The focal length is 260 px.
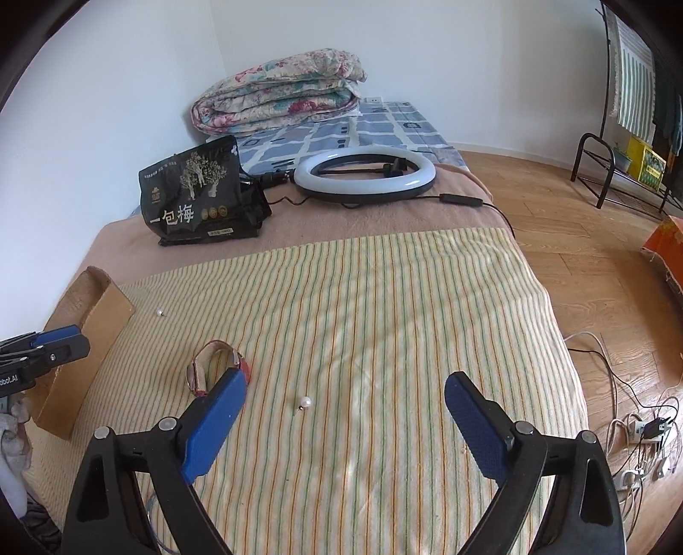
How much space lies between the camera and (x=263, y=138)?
83.3 cm

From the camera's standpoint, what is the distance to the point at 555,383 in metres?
0.175

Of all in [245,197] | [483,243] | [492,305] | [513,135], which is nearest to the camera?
[492,305]

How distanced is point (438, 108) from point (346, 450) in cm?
165.0

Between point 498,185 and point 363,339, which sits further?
point 498,185

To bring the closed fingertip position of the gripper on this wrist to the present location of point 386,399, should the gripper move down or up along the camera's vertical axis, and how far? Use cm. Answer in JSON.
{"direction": "down", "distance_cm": 4.5}

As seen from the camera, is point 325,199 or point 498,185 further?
point 498,185

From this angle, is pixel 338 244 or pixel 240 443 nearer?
pixel 240 443

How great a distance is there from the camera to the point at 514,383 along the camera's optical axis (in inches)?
7.20

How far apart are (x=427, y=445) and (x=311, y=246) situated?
0.846 ft

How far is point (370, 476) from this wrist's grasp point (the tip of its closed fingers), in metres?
0.102

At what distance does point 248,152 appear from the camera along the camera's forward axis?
71.7 centimetres

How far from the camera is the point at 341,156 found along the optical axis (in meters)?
0.503

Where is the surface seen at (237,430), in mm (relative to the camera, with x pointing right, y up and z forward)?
(-90, -113, 190)

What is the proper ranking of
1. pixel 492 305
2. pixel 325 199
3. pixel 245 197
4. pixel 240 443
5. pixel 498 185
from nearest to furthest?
pixel 240 443, pixel 492 305, pixel 245 197, pixel 325 199, pixel 498 185

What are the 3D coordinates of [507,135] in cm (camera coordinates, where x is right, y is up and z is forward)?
(103.4, 102.2, 118.6)

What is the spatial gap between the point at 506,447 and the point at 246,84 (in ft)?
3.917

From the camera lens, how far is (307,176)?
39.6 cm

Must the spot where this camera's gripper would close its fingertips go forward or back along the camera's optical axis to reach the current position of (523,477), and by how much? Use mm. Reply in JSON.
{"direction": "back", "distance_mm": 86}

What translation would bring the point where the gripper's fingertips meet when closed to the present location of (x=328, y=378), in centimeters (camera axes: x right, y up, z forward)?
(-1.3, -3.1, 8.4)

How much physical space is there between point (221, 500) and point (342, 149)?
614 millimetres

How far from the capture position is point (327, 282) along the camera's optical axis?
278 millimetres

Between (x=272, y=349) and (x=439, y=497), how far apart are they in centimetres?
19.2

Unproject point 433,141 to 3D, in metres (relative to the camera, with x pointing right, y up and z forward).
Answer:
(0.256, 0.442, 0.620)

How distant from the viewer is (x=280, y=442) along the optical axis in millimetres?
182

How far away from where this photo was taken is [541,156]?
47.82 inches

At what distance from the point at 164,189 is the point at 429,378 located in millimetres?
463
